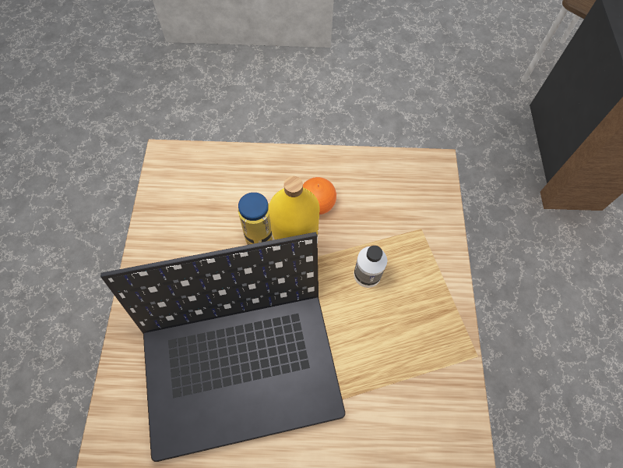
Question: Does the bottle seen at (370, 266) fall at a range of less than 230 centimetres from the camera? Answer yes or no.
Answer: yes

Question: Check: the spot at pixel (473, 411) nearer than 200 centimetres to camera? Answer yes or no.
Answer: yes

Question: Estimate how far from the lens the jar seen at (255, 218) is.
Answer: ~90.1 centimetres

Question: Tell me if the laptop seen at (231, 344) is nearer to the camera than 39 centimetres. Answer yes or no.
Answer: no

Question: How far does the camera sit from the spot at pixel (329, 185)?
Answer: ~102.9 centimetres

